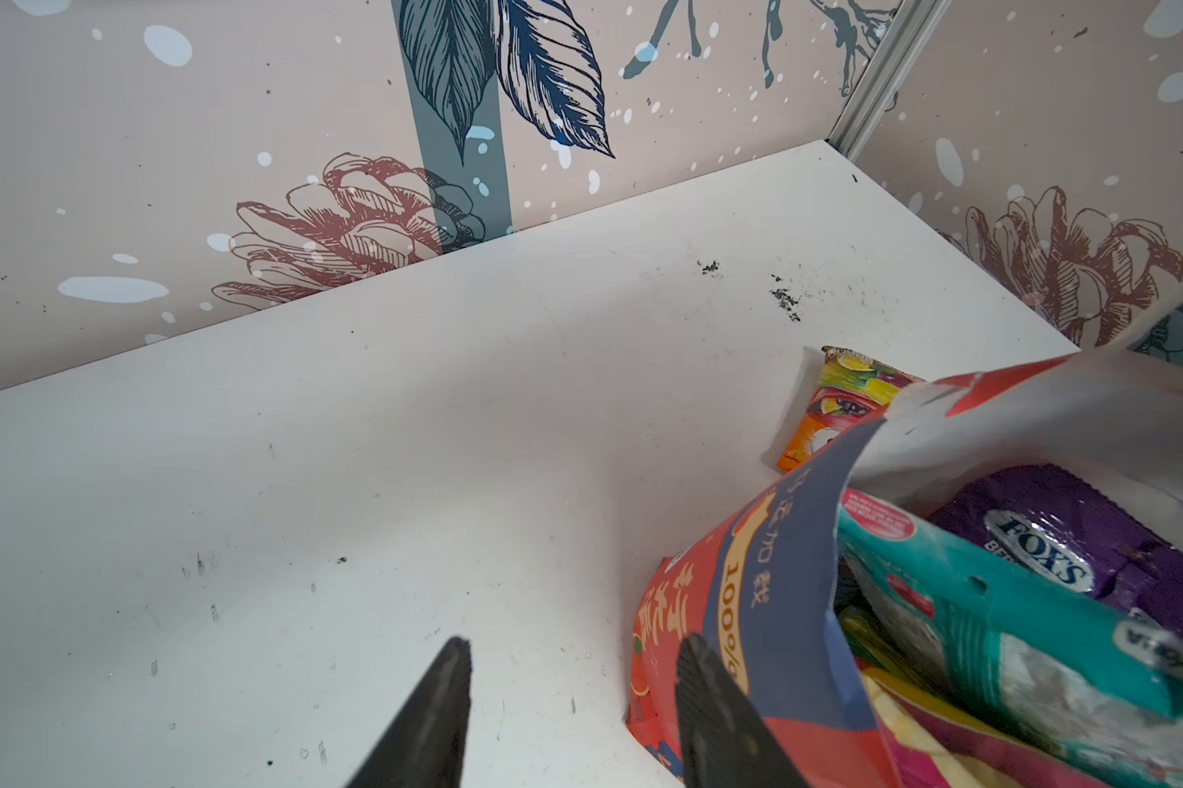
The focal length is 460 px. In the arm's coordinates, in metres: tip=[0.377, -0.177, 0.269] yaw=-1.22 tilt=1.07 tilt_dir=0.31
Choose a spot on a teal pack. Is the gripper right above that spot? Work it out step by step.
Teal pack: at (1085, 681)
Where the gripper would land: (537, 706)
Error right in the image ~ 0.153 m
Error up in the image ~ -0.002 m
Image right, in the arm's axes = (cos(yaw), sin(yaw)) = (cos(-1.22), sin(-1.22)) = (0.344, -0.939)
Image up, in the arm's axes = (-sin(yaw), cos(yaw)) = (0.939, 0.344)
Move = error right * image right + error up * image up = 0.153 * (0.344, -0.939) + (-0.002) * (0.939, 0.344) = (0.051, -0.144) m
Target = tip + move = (0.377, -0.177) + (0.051, -0.144) = (0.428, -0.321) m
Length of the move = sqrt(0.051**2 + (-0.144)**2) = 0.153 m
Lined up (within 0.02 m)? 0.153 >= 0.02, so no
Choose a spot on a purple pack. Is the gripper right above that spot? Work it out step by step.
Purple pack: at (1027, 512)
Where the gripper would land: (537, 706)
Error right in the image ~ 0.208 m
Error up in the image ~ 0.060 m
Image right, in the arm's axes = (cos(yaw), sin(yaw)) = (cos(-1.22), sin(-1.22)) = (0.344, -0.939)
Image up, in the arm's axes = (-sin(yaw), cos(yaw)) = (0.939, 0.344)
Move = error right * image right + error up * image up = 0.208 * (0.344, -0.939) + 0.060 * (0.939, 0.344) = (0.128, -0.175) m
Target = tip + move = (0.377, -0.177) + (0.128, -0.175) = (0.505, -0.352) m
Length of the move = sqrt(0.128**2 + (-0.175)**2) = 0.217 m
Lined up (within 0.02 m)? 0.217 >= 0.02, so no
